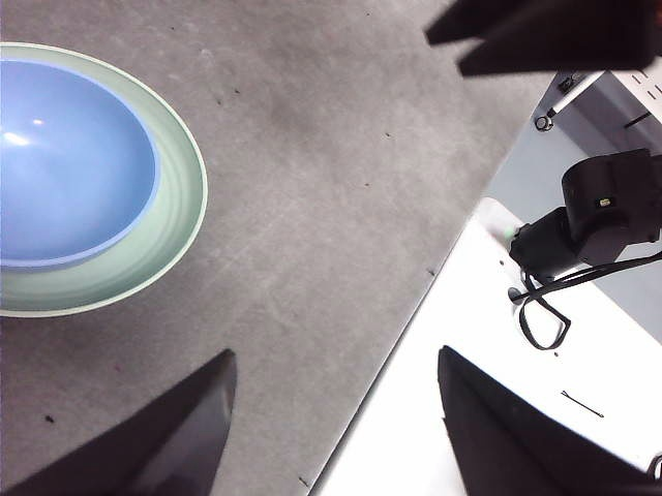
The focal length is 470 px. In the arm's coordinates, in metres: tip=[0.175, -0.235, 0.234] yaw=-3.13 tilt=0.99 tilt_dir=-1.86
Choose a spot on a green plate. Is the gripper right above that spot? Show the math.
Green plate: at (125, 269)
Going straight down, the gripper lands at: (199, 470)
Offset right in the image ≈ -0.068 m
Offset up in the image ≈ 0.102 m
Image right, in the arm's axes = (cos(yaw), sin(yaw)) = (cos(-3.13), sin(-3.13)) = (-1.000, -0.012)
Image up, in the arm's axes = (-sin(yaw), cos(yaw)) = (0.012, -1.000)
Move = offset right × image right + offset up × image up = -0.068 × (-1.000, -0.012) + 0.102 × (0.012, -1.000) = (0.069, -0.101) m
Goal = tip + move = (0.175, -0.235) + (0.069, -0.101) = (0.244, -0.336) m
Length of the move = √(0.069² + (-0.101)²) = 0.122 m
Lined up (within 0.02 m)? 0.122 ≥ 0.02, so no
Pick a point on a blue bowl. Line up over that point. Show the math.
Blue bowl: at (79, 164)
Going straight down, the gripper lands at: (199, 470)
Offset right in the image ≈ -0.111 m
Offset up in the image ≈ 0.171 m
Image right, in the arm's axes = (cos(yaw), sin(yaw)) = (cos(-3.13), sin(-3.13)) = (-1.000, -0.012)
Image up, in the arm's axes = (-sin(yaw), cos(yaw)) = (0.012, -1.000)
Move = offset right × image right + offset up × image up = -0.111 × (-1.000, -0.012) + 0.171 × (0.012, -1.000) = (0.113, -0.170) m
Goal = tip + move = (0.175, -0.235) + (0.113, -0.170) = (0.288, -0.405) m
Length of the move = √(0.113² + (-0.170)²) = 0.204 m
Already lined up (within 0.02 m)? 0.204 ≥ 0.02, so no
